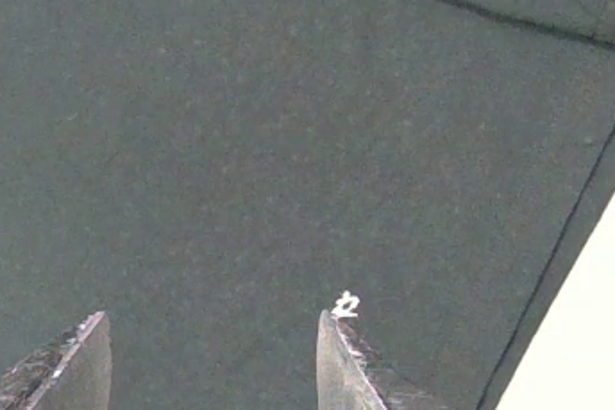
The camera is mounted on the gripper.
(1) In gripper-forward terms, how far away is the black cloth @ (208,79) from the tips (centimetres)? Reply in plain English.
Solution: The remaining forward travel before the fingers are even with the black cloth @ (208,79) is 19.8 centimeters.
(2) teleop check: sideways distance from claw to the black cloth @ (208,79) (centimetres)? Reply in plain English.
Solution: Relative to the jaws, the side-to-side position of the black cloth @ (208,79) is 1.0 centimeters to the left.
